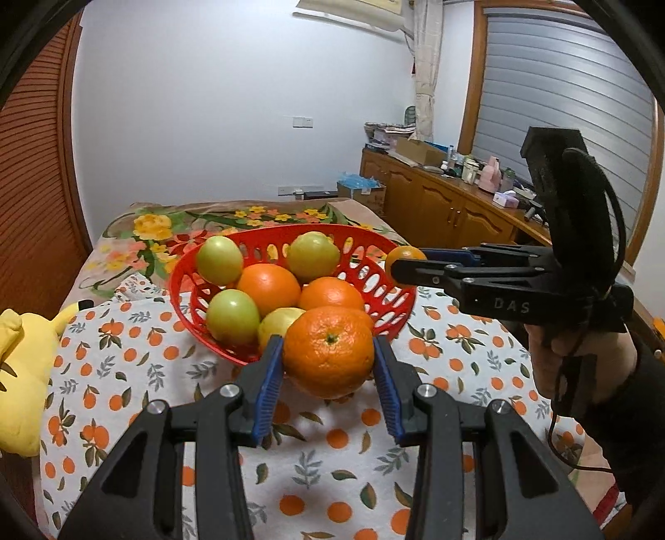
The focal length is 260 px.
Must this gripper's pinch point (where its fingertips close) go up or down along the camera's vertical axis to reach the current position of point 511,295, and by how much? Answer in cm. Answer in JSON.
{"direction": "up", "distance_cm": 2.5}

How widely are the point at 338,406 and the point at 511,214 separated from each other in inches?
51.80

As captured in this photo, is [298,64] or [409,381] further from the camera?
[298,64]

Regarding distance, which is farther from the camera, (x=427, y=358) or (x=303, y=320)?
(x=427, y=358)

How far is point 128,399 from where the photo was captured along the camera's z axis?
7.37 inches

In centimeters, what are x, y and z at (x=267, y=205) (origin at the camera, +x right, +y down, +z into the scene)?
(-34.1, -38.2, 131.1)

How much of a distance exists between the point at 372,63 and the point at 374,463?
8.187ft

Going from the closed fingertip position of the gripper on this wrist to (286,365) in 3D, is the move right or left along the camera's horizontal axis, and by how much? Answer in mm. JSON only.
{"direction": "left", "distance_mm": 19}

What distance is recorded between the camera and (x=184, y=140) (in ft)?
4.950

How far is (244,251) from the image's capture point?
13.07 inches

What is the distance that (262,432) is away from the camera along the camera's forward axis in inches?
2.73

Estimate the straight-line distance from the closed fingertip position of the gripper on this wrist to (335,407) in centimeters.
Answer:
14.1

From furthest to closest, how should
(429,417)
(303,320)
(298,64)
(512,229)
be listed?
(298,64) → (512,229) → (303,320) → (429,417)

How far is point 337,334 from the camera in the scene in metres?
0.104

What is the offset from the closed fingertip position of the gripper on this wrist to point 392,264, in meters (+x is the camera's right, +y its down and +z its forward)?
(0.046, -0.043, 0.055)

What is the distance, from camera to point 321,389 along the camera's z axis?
0.326 ft

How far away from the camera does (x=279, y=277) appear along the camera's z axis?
0.910 feet

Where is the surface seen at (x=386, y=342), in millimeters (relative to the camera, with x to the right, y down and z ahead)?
(26, 30, 112)

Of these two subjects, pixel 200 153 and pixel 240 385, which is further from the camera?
pixel 200 153

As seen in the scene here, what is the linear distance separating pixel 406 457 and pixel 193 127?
2.133 meters

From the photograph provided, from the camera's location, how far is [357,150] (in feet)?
6.985

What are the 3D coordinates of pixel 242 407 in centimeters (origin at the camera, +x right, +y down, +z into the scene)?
(-2.9, 4.3, 7.2)

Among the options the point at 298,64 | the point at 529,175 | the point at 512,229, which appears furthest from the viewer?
the point at 298,64

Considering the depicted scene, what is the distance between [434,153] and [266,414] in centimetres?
188.8

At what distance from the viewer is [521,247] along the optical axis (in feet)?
0.585

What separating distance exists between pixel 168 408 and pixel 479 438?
4.00 inches

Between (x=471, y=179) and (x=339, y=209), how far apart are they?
3.081ft
